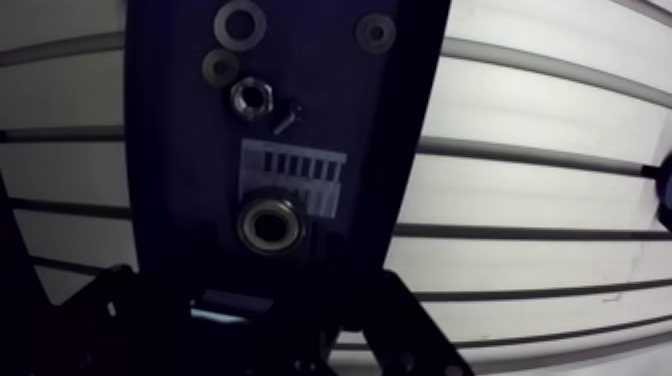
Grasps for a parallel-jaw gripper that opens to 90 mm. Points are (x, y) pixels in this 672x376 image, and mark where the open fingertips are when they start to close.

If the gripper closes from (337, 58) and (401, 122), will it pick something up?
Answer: No

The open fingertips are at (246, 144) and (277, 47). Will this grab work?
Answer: Yes

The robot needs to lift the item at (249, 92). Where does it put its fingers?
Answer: [[222, 66], [290, 123]]

